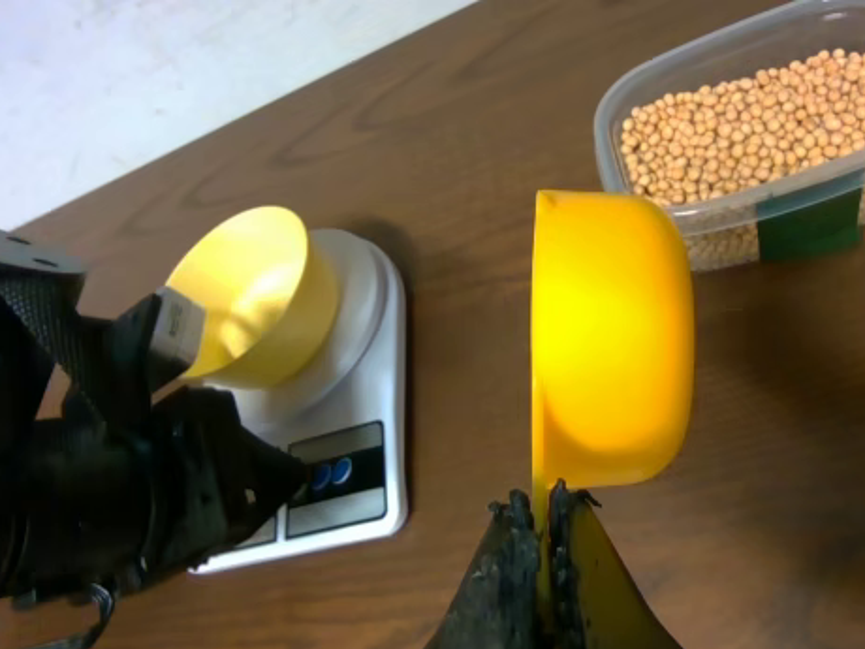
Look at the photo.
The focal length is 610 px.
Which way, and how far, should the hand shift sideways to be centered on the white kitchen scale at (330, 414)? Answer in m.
Left 0.119m.
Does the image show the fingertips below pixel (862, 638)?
No.
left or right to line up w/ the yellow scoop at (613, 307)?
Right.
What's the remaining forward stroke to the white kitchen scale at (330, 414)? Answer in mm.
239mm.
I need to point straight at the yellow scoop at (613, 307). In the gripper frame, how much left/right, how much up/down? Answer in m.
Right 0.015m, then up 0.032m.
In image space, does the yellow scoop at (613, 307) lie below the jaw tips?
No.
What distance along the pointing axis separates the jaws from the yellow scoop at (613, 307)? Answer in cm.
2.4cm.
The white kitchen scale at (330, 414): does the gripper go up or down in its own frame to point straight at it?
Down.
